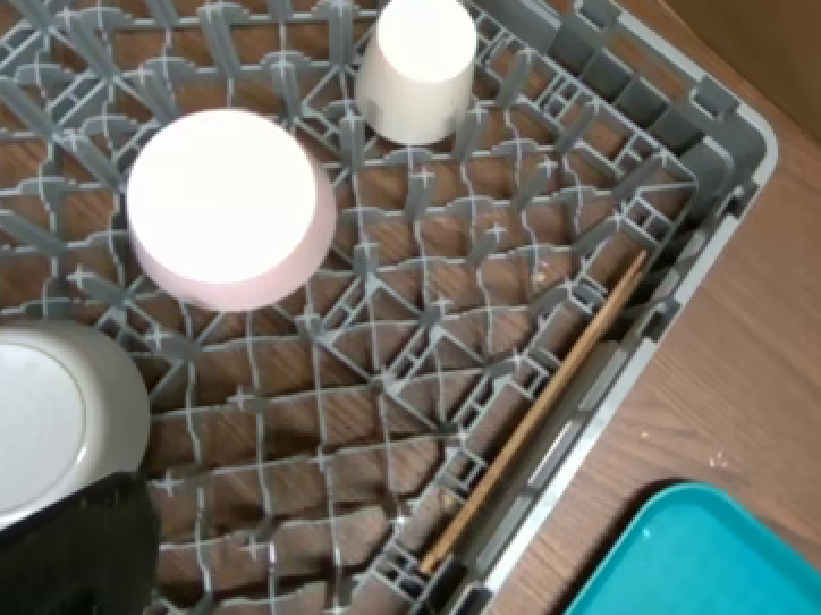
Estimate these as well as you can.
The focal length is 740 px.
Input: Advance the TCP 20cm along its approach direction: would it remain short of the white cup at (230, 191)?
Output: Yes
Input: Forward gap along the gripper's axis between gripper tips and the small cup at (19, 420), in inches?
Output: The small cup at (19, 420) is 8in ahead.
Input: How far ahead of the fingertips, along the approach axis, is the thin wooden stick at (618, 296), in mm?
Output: About 373mm along the axis.
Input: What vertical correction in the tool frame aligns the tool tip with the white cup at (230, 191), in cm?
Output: The up/down move of the end effector in its own frame that lines it up with the white cup at (230, 191) is 7cm down.
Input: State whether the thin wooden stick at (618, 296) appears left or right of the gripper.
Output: For the thin wooden stick at (618, 296), it's right.
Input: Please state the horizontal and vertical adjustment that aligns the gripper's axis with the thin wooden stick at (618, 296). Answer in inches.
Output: Move 3in right and 7in down.
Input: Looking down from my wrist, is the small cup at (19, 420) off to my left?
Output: Yes
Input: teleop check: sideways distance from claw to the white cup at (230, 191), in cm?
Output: It comes to 15cm left.
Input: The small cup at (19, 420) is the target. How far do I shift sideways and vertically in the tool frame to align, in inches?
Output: It's 9in left and 6in down in the gripper's frame.
